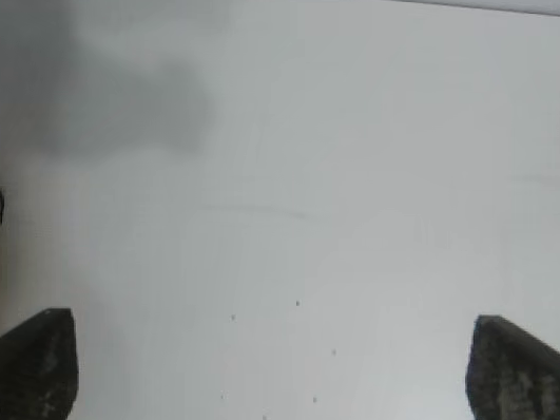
Question: Give me the depth of point (142, 153). Round it. Tell me briefly.
Answer: About 16 in from the camera.

Question: Please give distance of point (176, 187) from point (424, 366). Round it. Tell me briefly.
Answer: 9 in or so.

Question: Can you tell me which is farther away, point (501, 351) or point (283, 328)? Answer in a sentence.
Answer: Point (283, 328) is deeper.

Question: depth from camera for point (424, 366)
Round it. Tell me briefly.
Answer: About 15 in.

